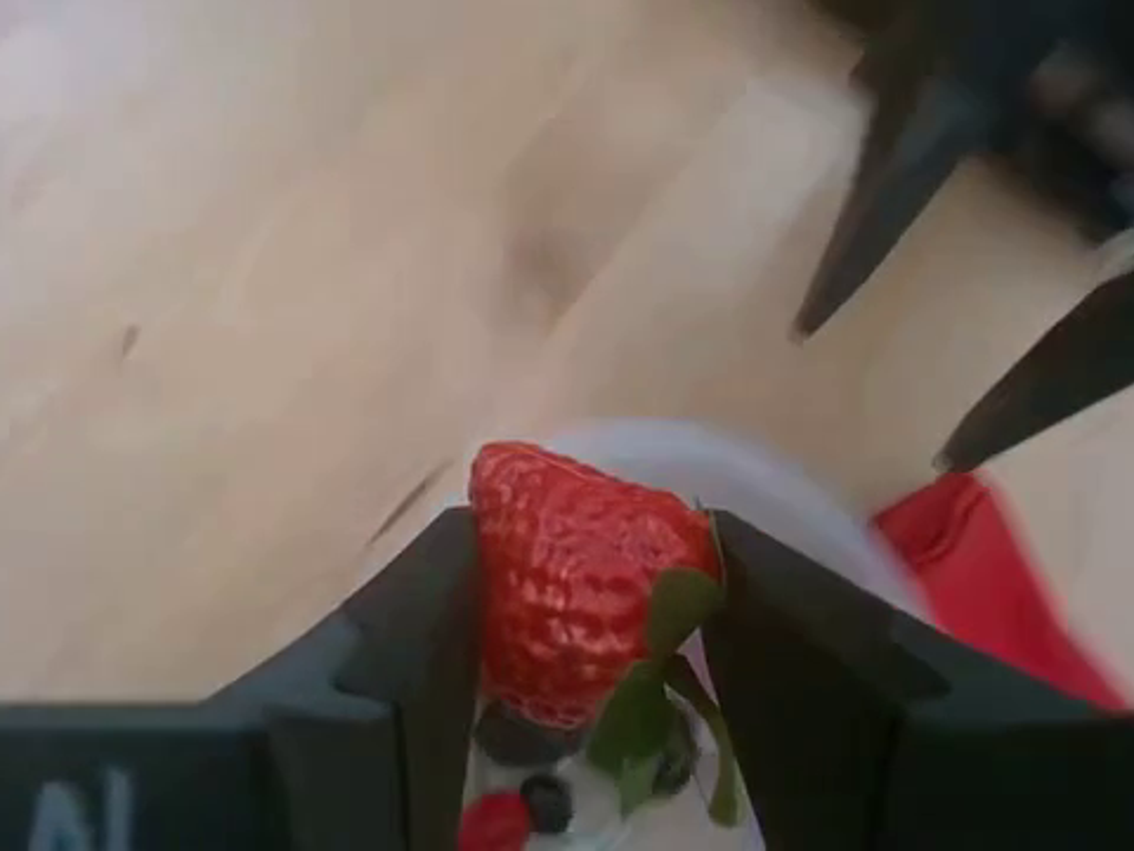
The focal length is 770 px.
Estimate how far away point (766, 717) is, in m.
0.076
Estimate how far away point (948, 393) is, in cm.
28.5
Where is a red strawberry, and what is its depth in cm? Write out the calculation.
Position in the image: (587, 533)
Opposite edges: (526, 716), (610, 478)
Size in the image = √((610 - 526)² + (716 - 478)²) = 252 px
Real size ≈ 3.2 cm
Distance = focal length × real size / size in the image = 770 × 3.2 / 252 = 9.8 cm
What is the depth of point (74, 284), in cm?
21.3
